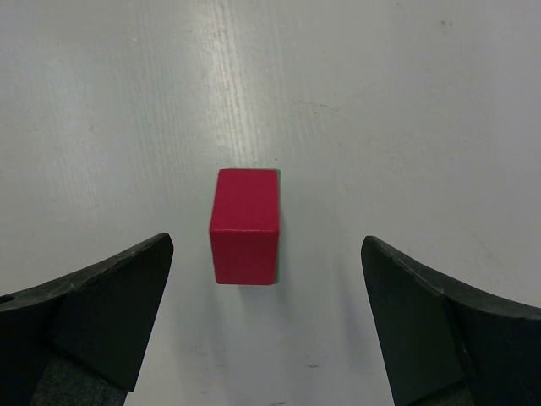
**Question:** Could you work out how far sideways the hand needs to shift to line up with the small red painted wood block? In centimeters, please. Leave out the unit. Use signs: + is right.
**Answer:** -0.8

